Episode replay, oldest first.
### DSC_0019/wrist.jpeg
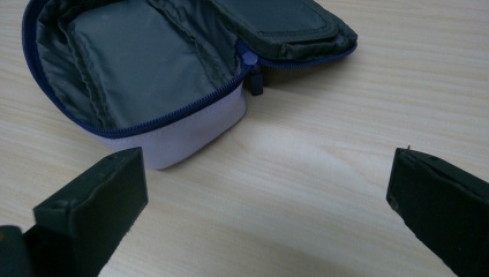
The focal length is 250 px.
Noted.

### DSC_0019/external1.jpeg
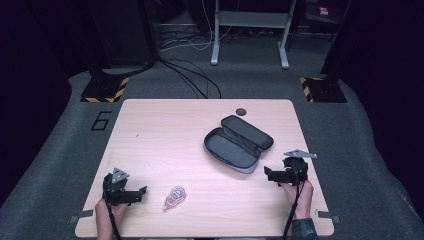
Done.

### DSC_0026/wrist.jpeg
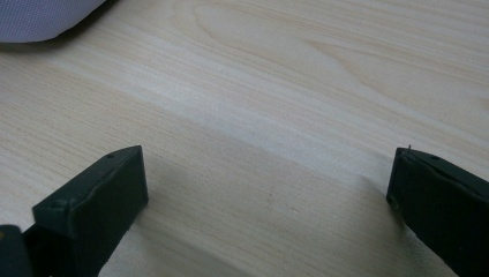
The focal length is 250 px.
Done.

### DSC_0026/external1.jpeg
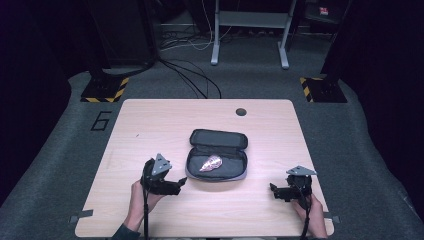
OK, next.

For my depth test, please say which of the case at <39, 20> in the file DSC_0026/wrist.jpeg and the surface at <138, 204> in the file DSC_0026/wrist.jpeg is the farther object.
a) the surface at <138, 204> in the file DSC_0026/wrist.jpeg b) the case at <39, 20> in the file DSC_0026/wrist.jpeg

b) the case at <39, 20> in the file DSC_0026/wrist.jpeg

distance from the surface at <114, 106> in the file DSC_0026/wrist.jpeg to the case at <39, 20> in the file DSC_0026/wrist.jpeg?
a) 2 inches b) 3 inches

a) 2 inches

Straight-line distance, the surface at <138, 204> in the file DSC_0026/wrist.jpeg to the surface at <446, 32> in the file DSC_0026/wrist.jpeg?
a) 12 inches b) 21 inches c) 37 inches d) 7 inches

d) 7 inches

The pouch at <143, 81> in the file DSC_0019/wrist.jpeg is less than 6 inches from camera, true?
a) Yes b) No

b) No

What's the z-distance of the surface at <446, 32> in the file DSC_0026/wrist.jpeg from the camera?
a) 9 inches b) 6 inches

b) 6 inches

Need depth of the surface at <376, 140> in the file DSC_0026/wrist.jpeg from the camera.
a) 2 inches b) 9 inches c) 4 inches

c) 4 inches

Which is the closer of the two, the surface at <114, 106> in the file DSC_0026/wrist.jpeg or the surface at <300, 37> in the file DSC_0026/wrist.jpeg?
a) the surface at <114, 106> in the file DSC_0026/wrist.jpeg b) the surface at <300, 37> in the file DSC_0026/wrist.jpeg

a) the surface at <114, 106> in the file DSC_0026/wrist.jpeg

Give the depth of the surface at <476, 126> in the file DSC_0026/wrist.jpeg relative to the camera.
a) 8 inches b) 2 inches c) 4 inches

c) 4 inches

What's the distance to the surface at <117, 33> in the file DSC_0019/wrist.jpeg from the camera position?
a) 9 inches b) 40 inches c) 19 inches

a) 9 inches

